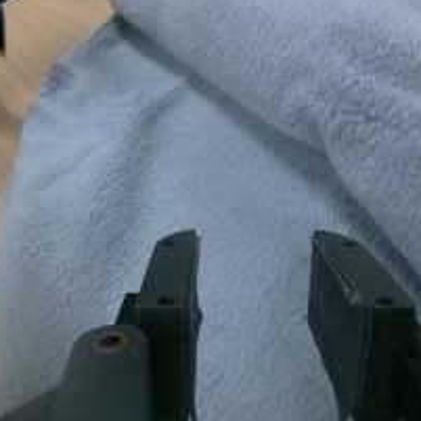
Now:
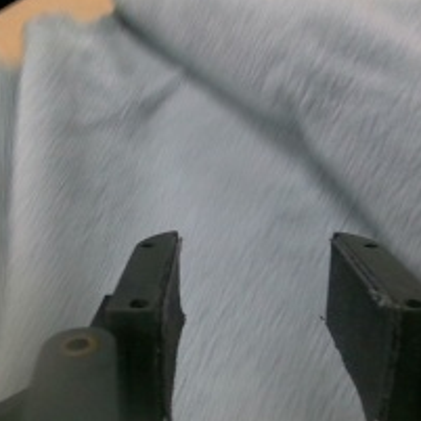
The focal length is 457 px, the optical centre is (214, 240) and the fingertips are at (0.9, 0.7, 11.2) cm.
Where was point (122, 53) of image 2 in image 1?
[123, 58]
